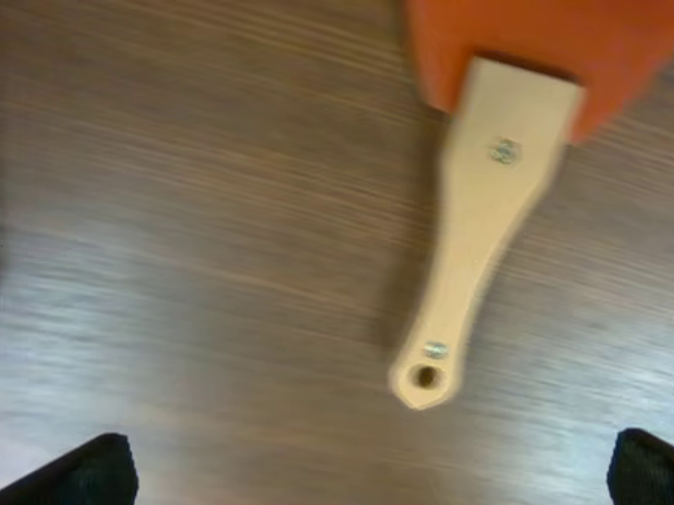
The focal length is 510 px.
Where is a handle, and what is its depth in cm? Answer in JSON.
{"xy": [510, 126], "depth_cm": 15.5}
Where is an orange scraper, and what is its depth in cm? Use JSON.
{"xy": [532, 64], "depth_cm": 15.3}
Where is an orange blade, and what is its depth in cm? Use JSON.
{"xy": [594, 41], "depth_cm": 15.0}
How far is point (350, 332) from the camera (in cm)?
20.5
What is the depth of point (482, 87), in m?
0.15
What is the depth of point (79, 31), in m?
0.16
